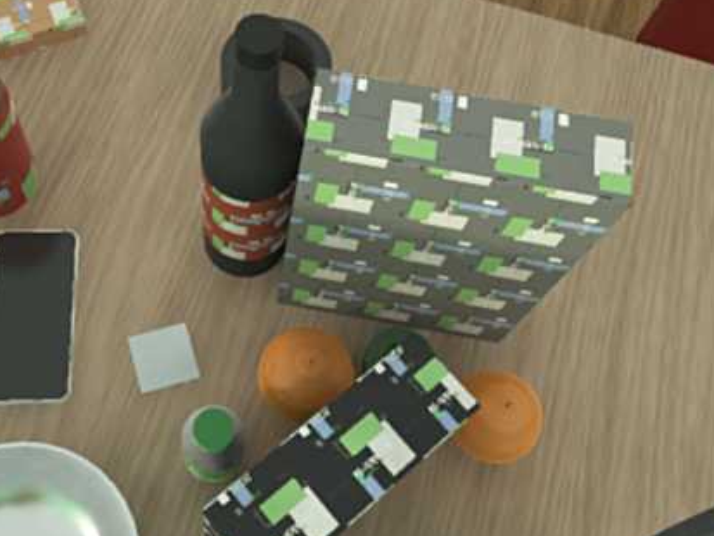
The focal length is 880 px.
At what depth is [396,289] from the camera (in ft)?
2.331

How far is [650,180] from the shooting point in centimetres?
88.2

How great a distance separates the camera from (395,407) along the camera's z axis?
1.728 feet

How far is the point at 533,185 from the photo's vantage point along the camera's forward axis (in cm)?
53.7

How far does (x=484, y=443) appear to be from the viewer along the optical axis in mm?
700

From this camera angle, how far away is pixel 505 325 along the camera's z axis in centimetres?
75.1

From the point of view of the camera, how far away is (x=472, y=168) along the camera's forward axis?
0.536 m

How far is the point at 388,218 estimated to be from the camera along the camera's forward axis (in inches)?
23.57

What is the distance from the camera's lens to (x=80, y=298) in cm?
75.1
